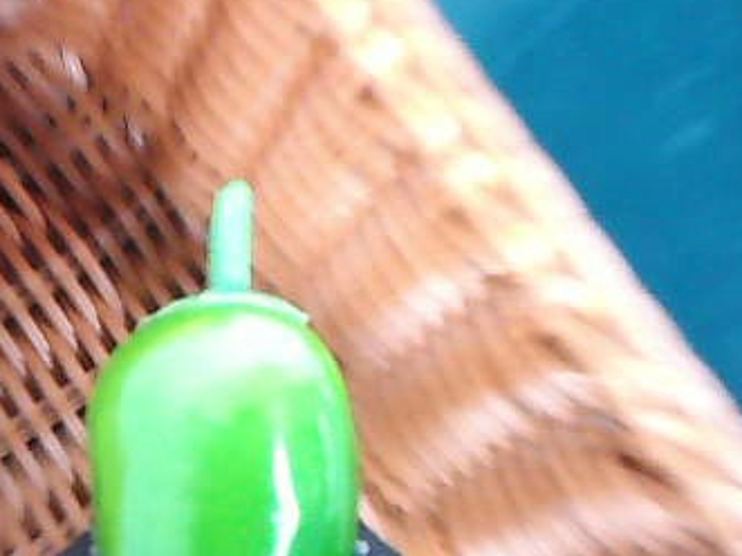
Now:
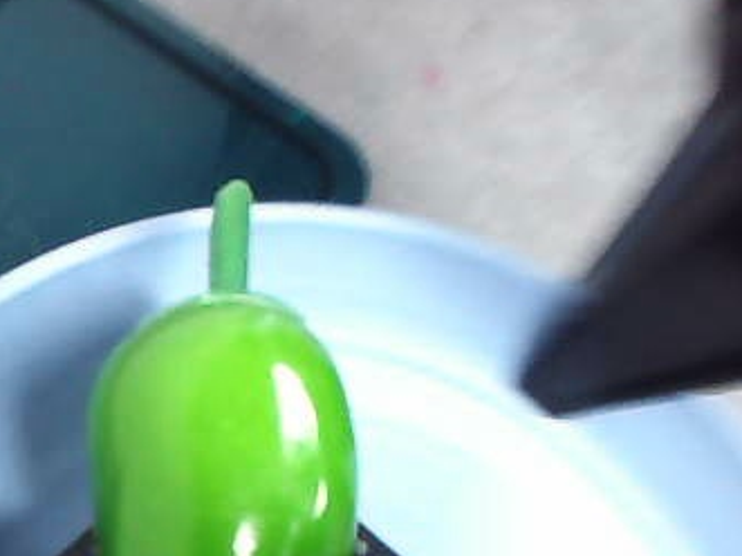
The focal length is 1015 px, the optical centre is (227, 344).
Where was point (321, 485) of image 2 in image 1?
moved
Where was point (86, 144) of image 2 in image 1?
out of view
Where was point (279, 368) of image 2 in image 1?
moved
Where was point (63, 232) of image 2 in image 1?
out of view
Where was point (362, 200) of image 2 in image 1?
out of view
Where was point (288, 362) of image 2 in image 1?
moved
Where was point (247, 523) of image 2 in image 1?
moved
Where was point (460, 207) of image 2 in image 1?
out of view
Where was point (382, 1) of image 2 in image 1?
out of view
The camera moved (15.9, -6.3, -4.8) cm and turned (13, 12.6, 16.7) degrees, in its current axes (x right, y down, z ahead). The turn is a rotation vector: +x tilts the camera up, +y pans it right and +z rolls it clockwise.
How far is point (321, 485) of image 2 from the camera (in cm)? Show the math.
Same point in image 1: it moved, so can't triangulate
Depth by eye ~ 11.3 cm
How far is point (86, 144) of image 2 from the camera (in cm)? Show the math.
Same point in image 1: out of view, so can't triangulate
Depth by eye ~ 35.6 cm
